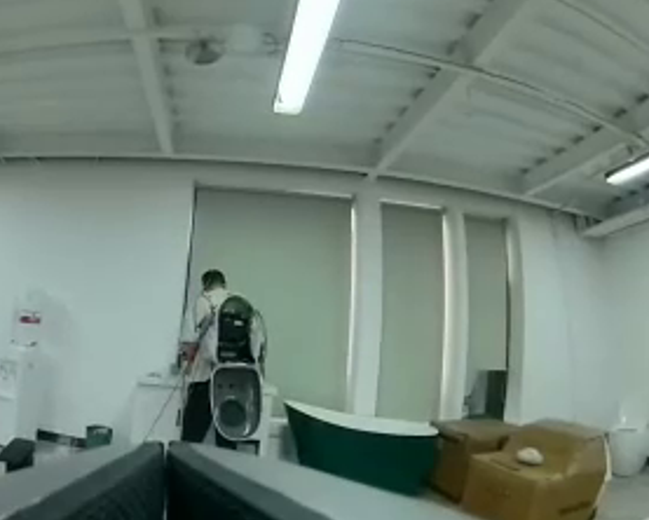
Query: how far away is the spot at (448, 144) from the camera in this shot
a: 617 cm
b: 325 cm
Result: b: 325 cm
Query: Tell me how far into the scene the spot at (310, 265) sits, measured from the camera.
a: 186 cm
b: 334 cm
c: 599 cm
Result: b: 334 cm
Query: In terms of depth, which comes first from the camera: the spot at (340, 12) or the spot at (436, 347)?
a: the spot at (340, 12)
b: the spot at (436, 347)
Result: a: the spot at (340, 12)
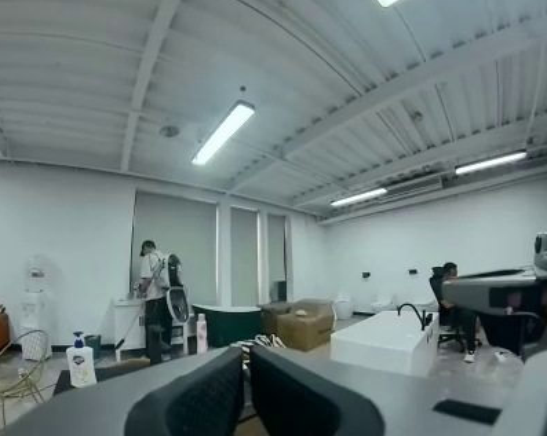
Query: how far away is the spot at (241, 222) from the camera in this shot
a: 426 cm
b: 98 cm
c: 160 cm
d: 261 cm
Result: a: 426 cm
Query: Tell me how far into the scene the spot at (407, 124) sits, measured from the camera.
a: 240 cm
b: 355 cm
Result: a: 240 cm
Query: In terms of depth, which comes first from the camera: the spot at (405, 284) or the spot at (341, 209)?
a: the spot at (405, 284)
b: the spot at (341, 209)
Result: a: the spot at (405, 284)
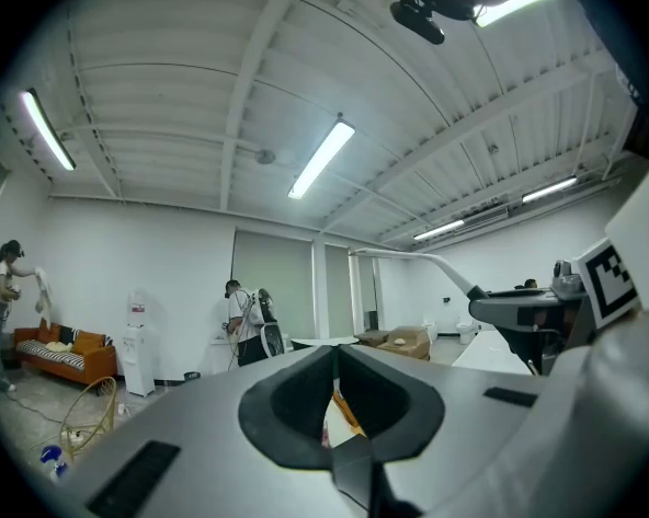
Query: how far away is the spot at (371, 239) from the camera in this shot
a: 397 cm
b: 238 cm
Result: a: 397 cm
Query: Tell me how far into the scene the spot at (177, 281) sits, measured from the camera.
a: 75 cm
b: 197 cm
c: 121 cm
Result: b: 197 cm
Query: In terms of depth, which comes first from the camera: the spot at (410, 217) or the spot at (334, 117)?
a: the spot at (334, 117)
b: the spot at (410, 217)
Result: a: the spot at (334, 117)
